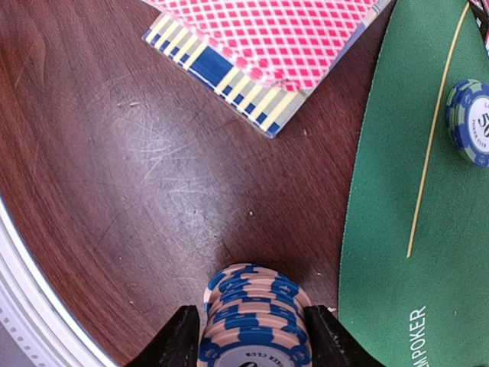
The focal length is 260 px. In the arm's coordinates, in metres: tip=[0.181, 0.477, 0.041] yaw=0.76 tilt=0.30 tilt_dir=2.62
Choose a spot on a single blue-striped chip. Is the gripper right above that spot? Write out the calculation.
Single blue-striped chip: pixel (471, 121)
Where the gripper would land: (252, 320)
Offset right in the image ~ 0.099 m
Offset up in the image ~ 0.080 m
Image right, in the arm's axes = (cos(yaw), sin(yaw)) = (cos(0.76), sin(0.76)) = (0.725, 0.689)
Image up, in the arm's axes = (-sin(yaw), cos(yaw)) = (-0.689, 0.725)
Move = offset right * image right + offset up * image up = 0.099 * (0.725, 0.689) + 0.080 * (-0.689, 0.725) = (0.017, 0.126) m
Goal = tip + move = (0.181, 0.477) + (0.017, 0.126) = (0.198, 0.603) m
Length of the move = sqrt(0.017**2 + 0.126**2) = 0.127 m
Lined up (within 0.02 m)? 0.127 >= 0.02, so no
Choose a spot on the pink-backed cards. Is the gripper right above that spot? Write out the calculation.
Pink-backed cards: pixel (283, 30)
Where the gripper would land: (252, 320)
Offset right in the image ~ 0.012 m
Offset up in the image ~ 0.101 m
Image right, in the arm's axes = (cos(yaw), sin(yaw)) = (cos(0.76), sin(0.76)) = (0.725, 0.689)
Image up, in the arm's axes = (-sin(yaw), cos(yaw)) = (-0.689, 0.725)
Move = offset right * image right + offset up * image up = 0.012 * (0.725, 0.689) + 0.101 * (-0.689, 0.725) = (-0.061, 0.081) m
Goal = tip + move = (0.181, 0.477) + (-0.061, 0.081) = (0.120, 0.558) m
Length of the move = sqrt((-0.061)**2 + 0.081**2) = 0.101 m
Lined up (within 0.02 m)? 0.101 >= 0.02, so no
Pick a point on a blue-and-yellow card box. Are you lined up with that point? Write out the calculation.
Blue-and-yellow card box: pixel (229, 76)
Where the gripper would land: (252, 320)
Offset right in the image ~ -0.007 m
Offset up in the image ~ 0.091 m
Image right, in the arm's axes = (cos(yaw), sin(yaw)) = (cos(0.76), sin(0.76)) = (0.725, 0.689)
Image up, in the arm's axes = (-sin(yaw), cos(yaw)) = (-0.689, 0.725)
Move = offset right * image right + offset up * image up = -0.007 * (0.725, 0.689) + 0.091 * (-0.689, 0.725) = (-0.068, 0.061) m
Goal = tip + move = (0.181, 0.477) + (-0.068, 0.061) = (0.113, 0.538) m
Length of the move = sqrt((-0.068)**2 + 0.061**2) = 0.091 m
Lined up (within 0.02 m)? 0.091 >= 0.02, so no
